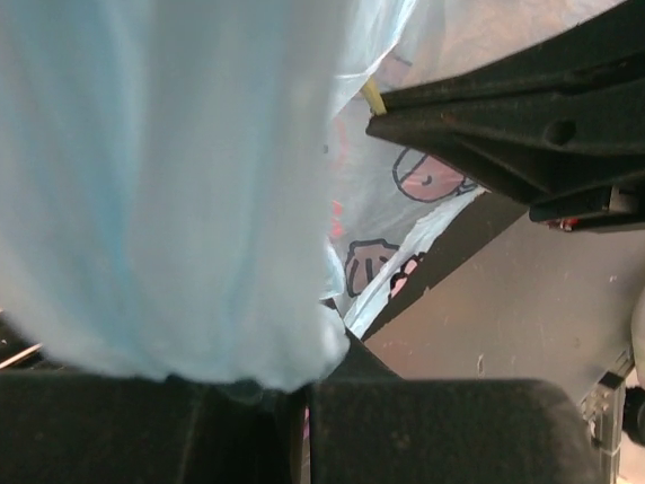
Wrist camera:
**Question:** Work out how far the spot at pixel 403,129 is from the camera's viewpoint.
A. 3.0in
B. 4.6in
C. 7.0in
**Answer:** C. 7.0in

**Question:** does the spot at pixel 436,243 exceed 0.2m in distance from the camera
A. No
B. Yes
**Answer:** B. Yes

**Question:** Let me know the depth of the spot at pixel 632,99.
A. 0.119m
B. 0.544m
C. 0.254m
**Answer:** A. 0.119m

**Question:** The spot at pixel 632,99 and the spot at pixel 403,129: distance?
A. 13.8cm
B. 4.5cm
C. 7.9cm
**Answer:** C. 7.9cm

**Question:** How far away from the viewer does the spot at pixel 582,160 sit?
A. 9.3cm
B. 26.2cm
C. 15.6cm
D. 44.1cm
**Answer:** C. 15.6cm

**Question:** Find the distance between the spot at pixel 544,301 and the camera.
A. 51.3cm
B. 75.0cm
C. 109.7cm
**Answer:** A. 51.3cm

